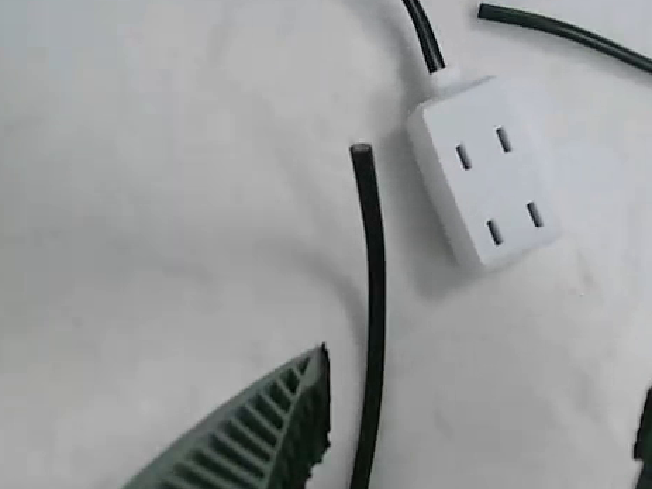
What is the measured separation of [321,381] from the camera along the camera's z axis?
11.5 cm

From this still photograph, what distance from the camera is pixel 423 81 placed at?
0.185 m

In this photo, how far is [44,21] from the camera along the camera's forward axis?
184mm

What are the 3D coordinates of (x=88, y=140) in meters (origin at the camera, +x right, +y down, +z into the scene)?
(-0.067, -0.029, 0.184)

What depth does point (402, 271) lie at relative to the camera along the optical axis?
0.611 feet

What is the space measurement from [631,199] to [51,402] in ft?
0.586

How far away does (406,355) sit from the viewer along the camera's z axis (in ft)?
0.612

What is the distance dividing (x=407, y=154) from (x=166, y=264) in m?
0.076

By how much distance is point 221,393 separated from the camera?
18.6 centimetres

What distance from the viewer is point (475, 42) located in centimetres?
18.5

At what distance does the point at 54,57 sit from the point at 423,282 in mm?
122

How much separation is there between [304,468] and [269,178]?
0.098 metres

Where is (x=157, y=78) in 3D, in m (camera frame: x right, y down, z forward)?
(-0.048, -0.047, 0.184)

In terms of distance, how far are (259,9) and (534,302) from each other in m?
0.117

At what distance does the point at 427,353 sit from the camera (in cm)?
18.7

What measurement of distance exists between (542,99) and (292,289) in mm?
93

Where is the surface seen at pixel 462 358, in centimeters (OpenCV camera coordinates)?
(4.1, 3.4, 18.7)

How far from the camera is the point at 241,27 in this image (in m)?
0.185
